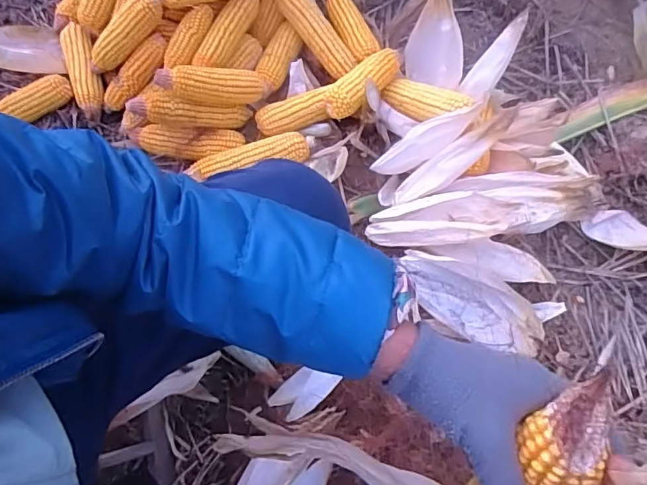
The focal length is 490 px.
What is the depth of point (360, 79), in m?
0.80
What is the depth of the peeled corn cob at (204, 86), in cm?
81.1
